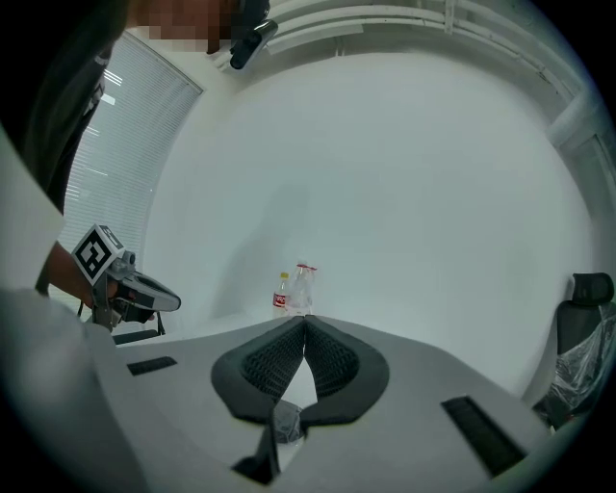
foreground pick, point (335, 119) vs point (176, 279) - Point (335, 119)
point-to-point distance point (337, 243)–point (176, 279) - 1.049 metres
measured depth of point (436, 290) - 0.378 metres
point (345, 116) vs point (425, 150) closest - Point (425, 150)
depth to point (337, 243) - 0.509 metres
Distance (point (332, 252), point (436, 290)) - 0.384 metres
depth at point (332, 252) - 0.510 metres
